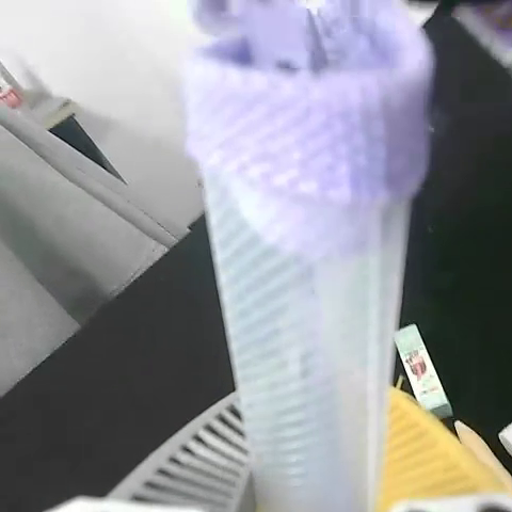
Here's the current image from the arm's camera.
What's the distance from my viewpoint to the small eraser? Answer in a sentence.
Its depth is about 11.8 inches.
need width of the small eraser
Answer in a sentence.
My estimate is 0.7 inches.
